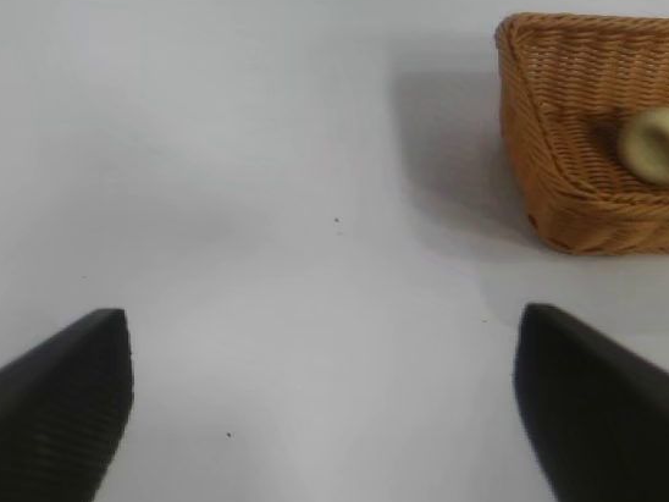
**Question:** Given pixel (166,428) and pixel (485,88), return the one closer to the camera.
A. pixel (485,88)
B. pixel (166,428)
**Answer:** B

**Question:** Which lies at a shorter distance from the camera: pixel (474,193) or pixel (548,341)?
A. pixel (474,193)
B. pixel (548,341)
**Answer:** B

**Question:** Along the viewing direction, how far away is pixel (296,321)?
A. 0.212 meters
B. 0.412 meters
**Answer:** B

